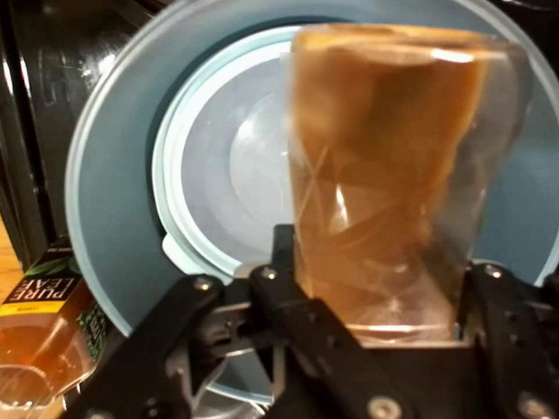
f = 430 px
**Where along the depth axis is point (135, 333), counting from the camera? Tell me briefly.**
About 9.9 cm from the camera.

**Please report the distance between the lens and point (9, 362). Tell me briefly.**
27.1 cm from the camera.

**From where this photo was taken, how far away is point (43, 119)? Tell me briefly.**
Close to 34.2 cm.

**What's the distance from my viewpoint to point (474, 358)? Tell me briefly.**
It's about 9.3 cm away.

